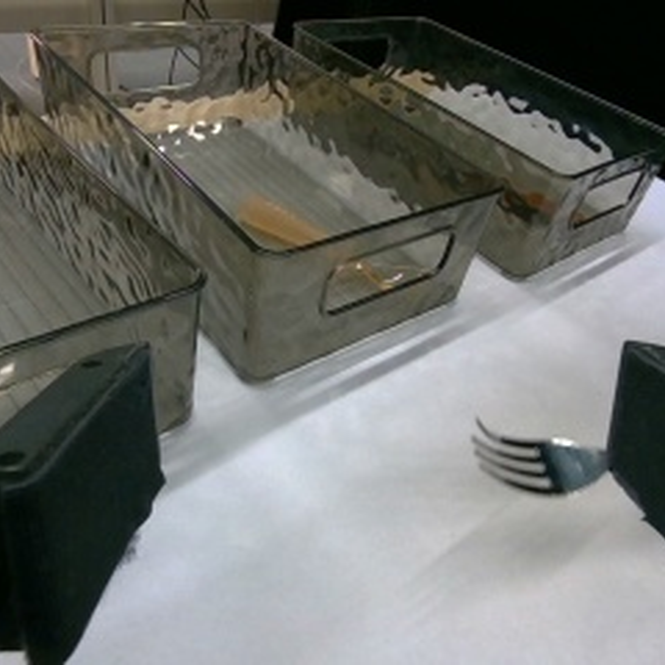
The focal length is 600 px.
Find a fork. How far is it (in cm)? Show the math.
Location: (552, 466)
Edge pixels: (475, 449), (599, 476)
Size in the image = √((599 − 475)² + (476 − 449)²) = 127 px
True size ≈ 5.3 cm
Depth = focal length × true size / size in the image = 600 × 5.3 / 127 = 25.0 cm
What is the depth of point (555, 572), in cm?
23.6
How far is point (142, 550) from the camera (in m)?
0.21
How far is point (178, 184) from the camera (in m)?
0.27
